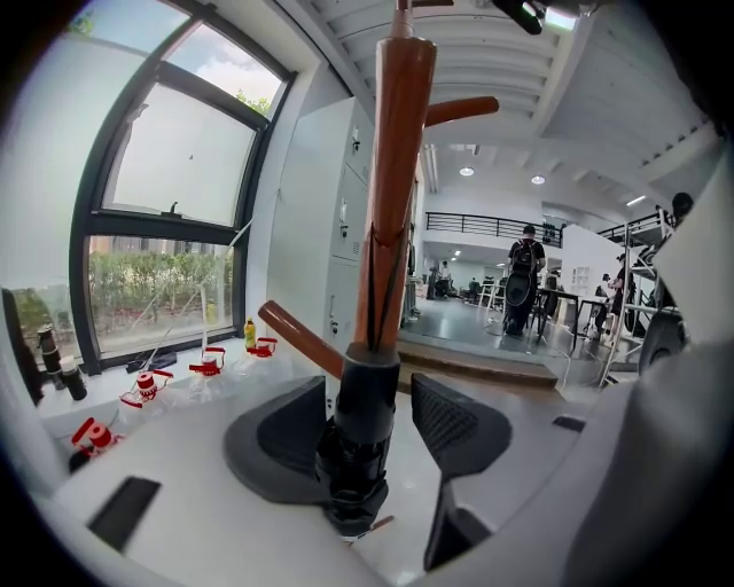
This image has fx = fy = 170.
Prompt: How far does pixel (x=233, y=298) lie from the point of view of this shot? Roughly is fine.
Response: 100cm

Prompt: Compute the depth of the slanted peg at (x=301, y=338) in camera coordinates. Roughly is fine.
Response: 12cm

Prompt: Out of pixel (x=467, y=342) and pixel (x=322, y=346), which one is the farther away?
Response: Pixel (x=467, y=342)

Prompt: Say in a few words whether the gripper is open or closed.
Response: Open, with fingers apart

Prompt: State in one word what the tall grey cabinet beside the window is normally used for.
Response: Storage

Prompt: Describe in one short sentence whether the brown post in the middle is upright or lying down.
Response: The brown post is standing upright.

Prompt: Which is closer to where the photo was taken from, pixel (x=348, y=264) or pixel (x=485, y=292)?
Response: Pixel (x=348, y=264)

